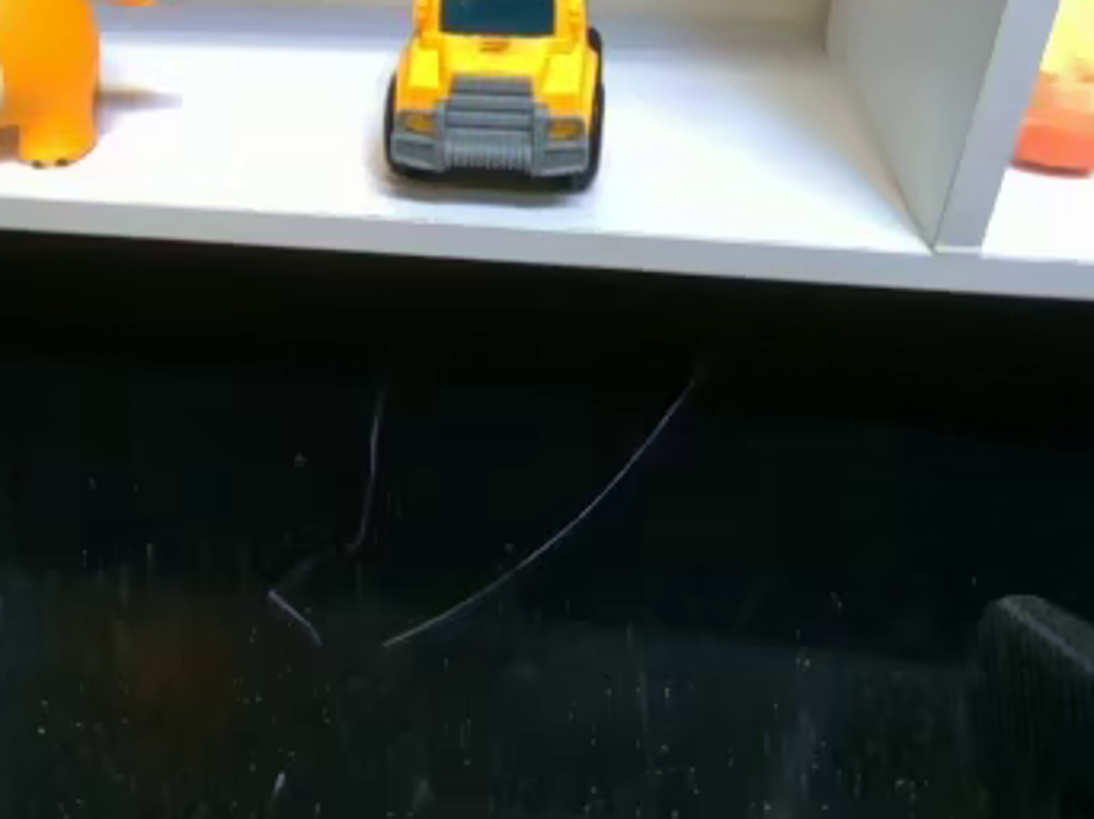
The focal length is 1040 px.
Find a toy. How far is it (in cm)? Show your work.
Location: (497, 71)
Opposite edges: (414, 32), (599, 46)
Size in the image = sqrt((599 - 414)^2 + (46 - 32)^2) = 186 px
Real size ≈ 5.3 cm
Distance from the camera = focal length * real size / size in the image = 1040 * 5.3 / 186 = 29.6 cm
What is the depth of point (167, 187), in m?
0.318
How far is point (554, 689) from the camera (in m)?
0.271
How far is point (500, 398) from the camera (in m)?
0.375
